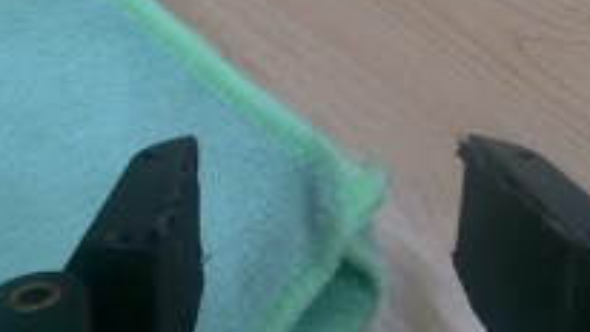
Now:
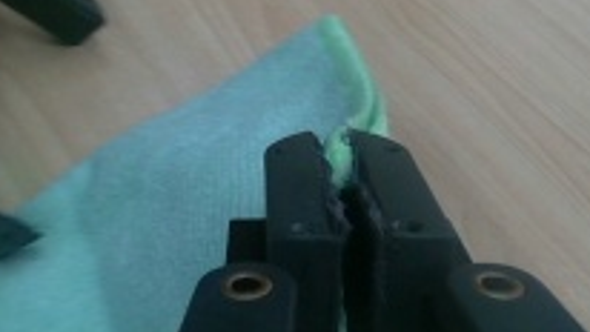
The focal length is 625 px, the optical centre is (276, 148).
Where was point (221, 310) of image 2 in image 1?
on the gripper
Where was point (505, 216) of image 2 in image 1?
[377, 113]
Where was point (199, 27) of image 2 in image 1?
out of view
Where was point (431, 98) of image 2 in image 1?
out of view
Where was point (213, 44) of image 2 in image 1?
out of view
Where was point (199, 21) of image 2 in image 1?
out of view
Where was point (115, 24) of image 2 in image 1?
out of view
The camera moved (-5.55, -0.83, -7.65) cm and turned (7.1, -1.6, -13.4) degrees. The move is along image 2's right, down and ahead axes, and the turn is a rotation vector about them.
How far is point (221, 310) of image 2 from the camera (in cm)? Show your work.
In image 1: it moves with the camera, so can't triangulate
Depth by eye ~ 6.7 cm
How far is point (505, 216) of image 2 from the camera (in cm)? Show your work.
In image 1: (377, 113)
Lens distortion: small
With the camera's turn undone = (377, 113) rotated by (-7.1, 1.6, 13.4) degrees = (392, 217)
Parallax in x = 392 - 505 = -113 px
Pixels from centre = 392 - 276 = 116 px
Depth = (focal length * move right - pixels from centre * move ahead) / parallax = (625 * (-5.55) - 116 * (-7.65)) / (-113) = (-3468.75 - (-887.4)) / (-113) = -2581.35 / (-113) = 22.8 cm
